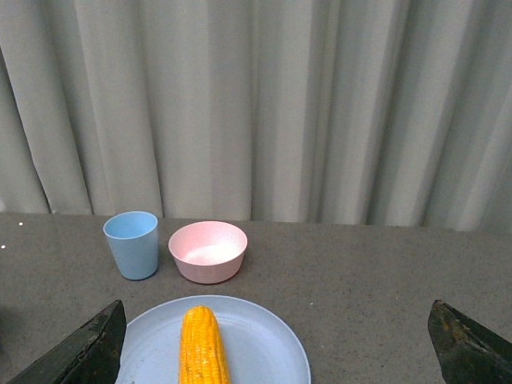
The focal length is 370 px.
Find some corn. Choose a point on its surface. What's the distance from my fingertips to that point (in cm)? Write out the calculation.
Where the fingertips would meet: at (268, 309), depth: about 10.0 cm
Corn: at (204, 375), depth: about 35.3 cm
Ahead = object depth - fingertip depth = 35.3 - 10.0 = 25.3 cm
Right of the fingertips: about -4.2 cm
Down from the fingertips: about 12.0 cm
Distance = sqrt(ahead^2 + right^2 + down^2) = sqrt(25.3^2 + (-4.2)^2 + 12.0^2) = 28.3 cm
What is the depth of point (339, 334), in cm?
46.2
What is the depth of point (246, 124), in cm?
63.2
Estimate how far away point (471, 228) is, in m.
0.69
